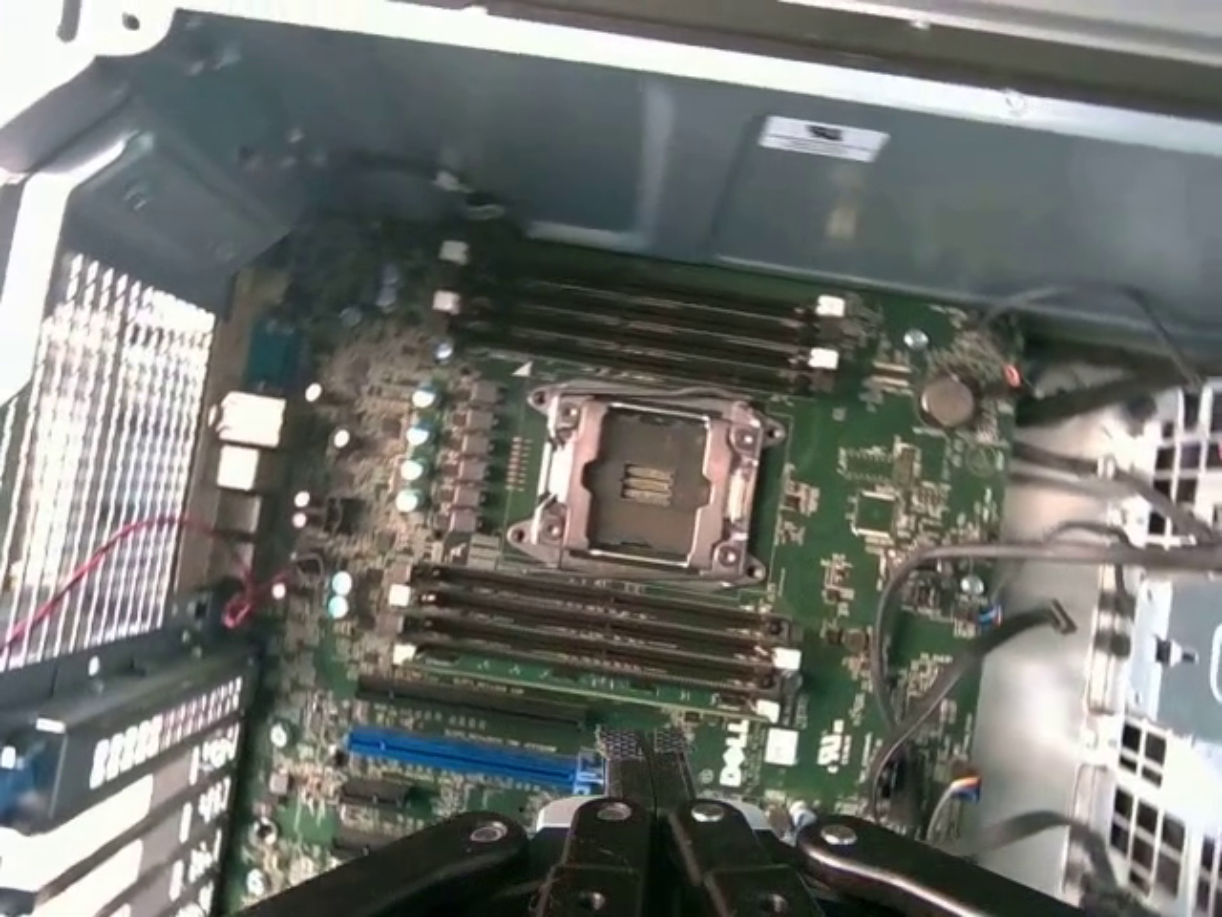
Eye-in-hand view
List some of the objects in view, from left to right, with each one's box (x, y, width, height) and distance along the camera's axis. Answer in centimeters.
red wire: [0, 516, 262, 135]; 29.6 cm
green motherboard: [225, 239, 793, 670]; 29.9 cm
black RAM slot: [330, 825, 65, 35]; 28.9 cm
black RAM slot: [340, 778, 78, 32]; 29.1 cm
blue PCIe slot: [348, 728, 255, 67]; 28.5 cm
black RAM slot: [357, 674, 231, 56]; 29.0 cm
black RAM slot: [405, 617, 370, 71]; 29.7 cm
black RAM slot: [411, 564, 383, 80]; 29.3 cm
black RAM slot: [411, 632, 374, 75]; 28.6 cm
black RAM slot: [418, 586, 363, 71]; 29.6 cm
black RAM slot: [458, 331, 359, 64]; 30.4 cm
black RAM slot: [464, 300, 346, 67]; 30.3 cm
black RAM slot: [504, 279, 317, 67]; 30.3 cm
metal CPU socket: [508, 386, 277, 197]; 30.1 cm
black cable: [867, 602, 208, 218]; 28.8 cm
black cable: [869, 541, 353, 187]; 23.2 cm
black cable: [941, 810, 180, 78]; 30.7 cm
black cable: [981, 283, 224, 105]; 29.2 cm
black cable: [1012, 443, 208, 100]; 28.8 cm

